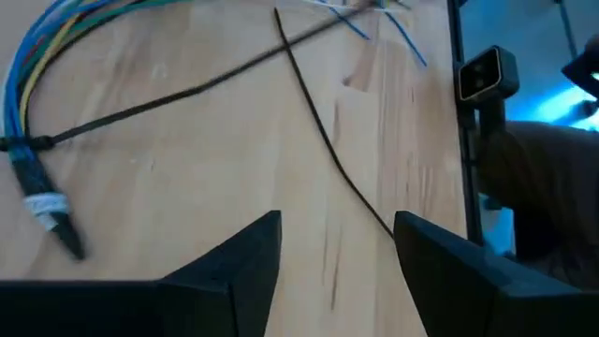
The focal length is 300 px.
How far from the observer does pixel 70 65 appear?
207mm

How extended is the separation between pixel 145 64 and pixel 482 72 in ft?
1.02

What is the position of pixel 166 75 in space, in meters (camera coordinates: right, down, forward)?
(-0.104, -0.074, 0.230)

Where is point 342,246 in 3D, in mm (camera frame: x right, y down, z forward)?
(32, 61, 246)

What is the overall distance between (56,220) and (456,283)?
212 millimetres

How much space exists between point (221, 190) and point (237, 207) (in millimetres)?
17

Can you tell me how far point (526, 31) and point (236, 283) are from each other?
2.24 metres

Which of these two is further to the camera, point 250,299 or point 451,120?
point 451,120

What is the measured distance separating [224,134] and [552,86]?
204.6 cm

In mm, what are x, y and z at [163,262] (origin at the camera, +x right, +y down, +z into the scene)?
(-90, 59, 195)

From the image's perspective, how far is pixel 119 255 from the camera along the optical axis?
18.7cm

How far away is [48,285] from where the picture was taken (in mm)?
36

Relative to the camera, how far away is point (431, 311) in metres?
0.08

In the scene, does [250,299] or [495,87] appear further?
[495,87]

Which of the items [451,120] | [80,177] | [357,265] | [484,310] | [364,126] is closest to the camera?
[484,310]

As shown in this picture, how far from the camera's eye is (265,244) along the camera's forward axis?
0.08 m

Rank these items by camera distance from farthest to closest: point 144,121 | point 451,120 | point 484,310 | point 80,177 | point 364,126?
point 451,120 → point 364,126 → point 144,121 → point 80,177 → point 484,310

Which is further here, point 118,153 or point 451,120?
point 451,120

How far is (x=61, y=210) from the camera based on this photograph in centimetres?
17.9

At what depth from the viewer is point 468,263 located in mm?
64

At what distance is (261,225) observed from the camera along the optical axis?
3.57 inches

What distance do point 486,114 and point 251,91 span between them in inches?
9.52

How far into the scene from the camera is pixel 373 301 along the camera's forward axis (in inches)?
9.55
